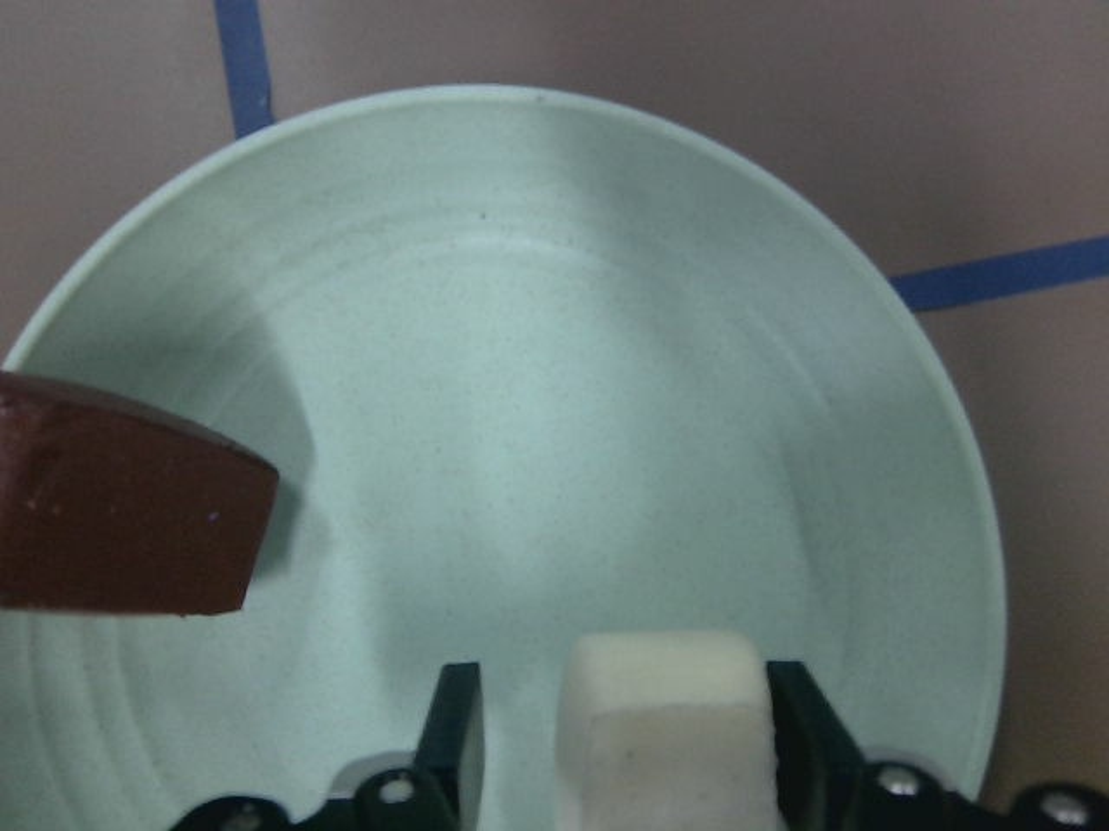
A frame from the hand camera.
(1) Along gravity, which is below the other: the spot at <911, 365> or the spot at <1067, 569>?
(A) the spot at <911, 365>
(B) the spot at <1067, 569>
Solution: (B) the spot at <1067, 569>
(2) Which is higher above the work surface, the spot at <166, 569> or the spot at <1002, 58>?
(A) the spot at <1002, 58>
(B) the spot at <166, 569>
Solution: (B) the spot at <166, 569>
